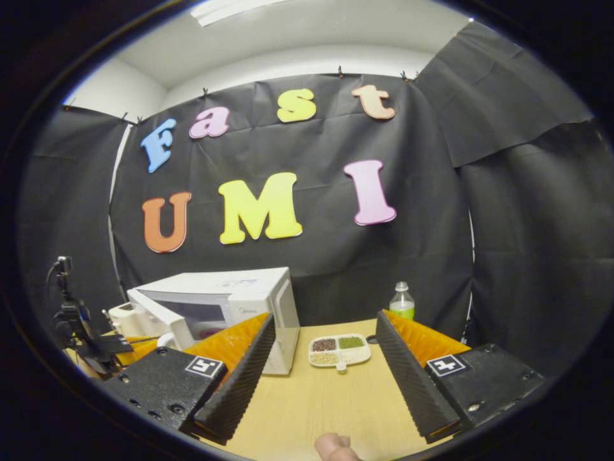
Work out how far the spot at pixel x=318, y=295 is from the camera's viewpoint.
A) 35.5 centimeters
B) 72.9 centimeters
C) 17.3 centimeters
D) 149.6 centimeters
B

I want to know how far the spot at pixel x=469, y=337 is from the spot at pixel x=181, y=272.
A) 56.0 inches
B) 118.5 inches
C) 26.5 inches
A

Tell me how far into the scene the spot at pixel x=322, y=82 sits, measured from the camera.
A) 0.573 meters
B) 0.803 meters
B

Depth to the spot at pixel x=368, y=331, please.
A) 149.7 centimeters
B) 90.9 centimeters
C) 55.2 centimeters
C

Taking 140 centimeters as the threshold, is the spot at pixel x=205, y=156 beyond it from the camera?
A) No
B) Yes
A

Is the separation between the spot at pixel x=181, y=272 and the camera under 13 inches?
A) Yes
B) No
B

